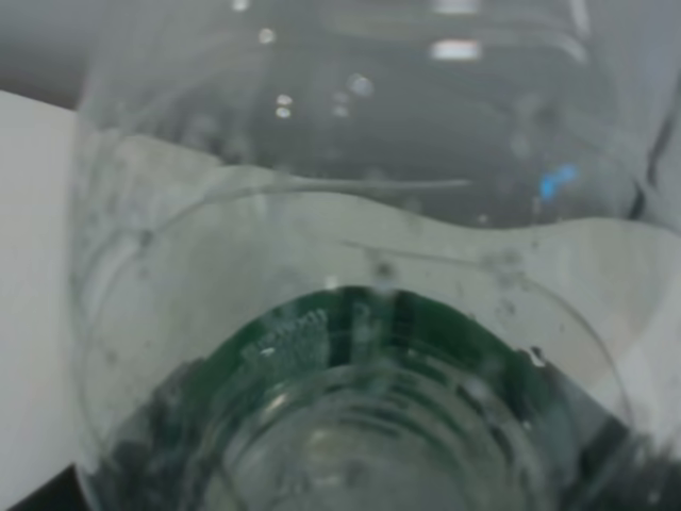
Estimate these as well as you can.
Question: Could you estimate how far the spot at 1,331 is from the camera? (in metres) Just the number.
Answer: 0.198

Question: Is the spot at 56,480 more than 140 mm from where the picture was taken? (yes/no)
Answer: no

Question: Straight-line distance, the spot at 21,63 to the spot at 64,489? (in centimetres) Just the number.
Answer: 29.6

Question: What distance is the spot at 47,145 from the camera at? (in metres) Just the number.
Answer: 0.265

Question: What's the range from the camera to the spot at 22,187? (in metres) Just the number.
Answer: 0.245

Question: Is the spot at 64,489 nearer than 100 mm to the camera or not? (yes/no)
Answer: yes

